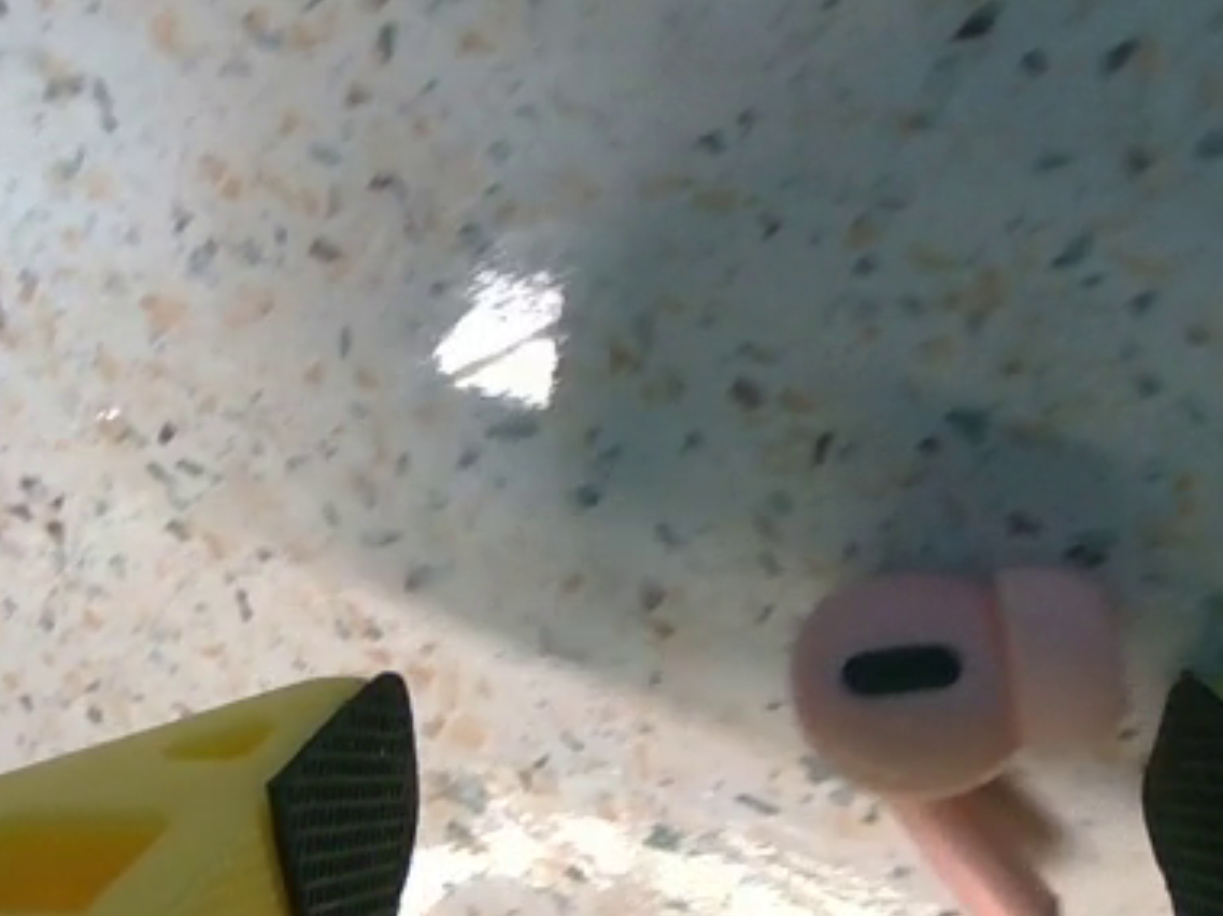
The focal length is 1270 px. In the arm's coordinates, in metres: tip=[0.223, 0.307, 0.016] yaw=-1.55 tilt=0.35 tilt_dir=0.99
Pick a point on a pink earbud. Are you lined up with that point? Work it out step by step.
Pink earbud: pixel (953, 685)
Where the gripper would land: (788, 739)
Gap right in the picture ≈ 0.012 m
Gap up in the picture ≈ 0.008 m
Picture right, in the arm's axes = (cos(yaw), sin(yaw)) = (cos(-1.55), sin(-1.55)) = (0.021, -1.000)
Picture up, in the arm's axes = (-sin(yaw), cos(yaw)) = (1.000, 0.021)
Move = gap right × picture right + gap up × picture up = 0.012 × (0.021, -1.000) + 0.008 × (1.000, 0.021) = (0.008, -0.012) m
New position = tip + move = (0.223, 0.307) + (0.008, -0.012) = (0.231, 0.295) m
Distance to move = √(0.008² + (-0.012)²) = 0.014 m
Lined up (within 0.02 m)? 0.014 < 0.02, so yes
